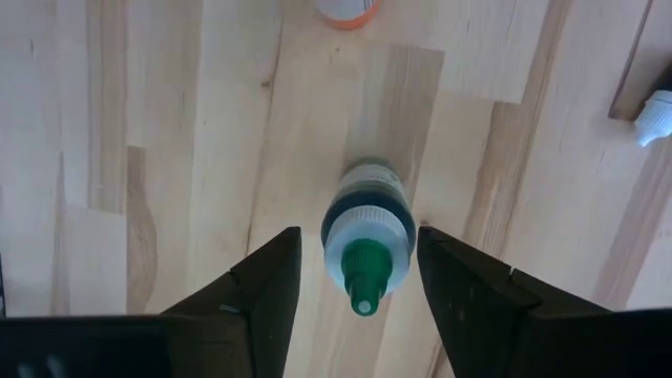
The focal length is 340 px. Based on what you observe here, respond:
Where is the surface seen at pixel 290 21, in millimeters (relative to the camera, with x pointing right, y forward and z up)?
(-23, 183, 89)

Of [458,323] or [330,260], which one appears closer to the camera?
[458,323]

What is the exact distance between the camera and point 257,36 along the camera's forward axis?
0.19 m

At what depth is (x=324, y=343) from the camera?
0.737ft

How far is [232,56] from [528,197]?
0.18 m

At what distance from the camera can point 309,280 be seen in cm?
21.6

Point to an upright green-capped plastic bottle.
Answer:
[365, 240]

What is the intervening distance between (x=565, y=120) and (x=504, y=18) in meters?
0.06

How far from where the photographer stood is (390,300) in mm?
212

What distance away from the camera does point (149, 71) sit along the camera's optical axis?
0.20 meters

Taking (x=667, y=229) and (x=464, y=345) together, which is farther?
(x=667, y=229)

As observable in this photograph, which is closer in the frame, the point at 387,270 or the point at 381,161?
the point at 387,270

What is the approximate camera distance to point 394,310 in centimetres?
21.3

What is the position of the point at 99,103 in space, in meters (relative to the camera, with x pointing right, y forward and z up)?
(-0.143, 0.207, 0.051)

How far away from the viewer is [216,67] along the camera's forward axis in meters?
0.19

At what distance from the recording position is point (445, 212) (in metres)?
0.20

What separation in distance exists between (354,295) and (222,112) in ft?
0.49

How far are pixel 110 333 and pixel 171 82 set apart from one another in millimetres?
194
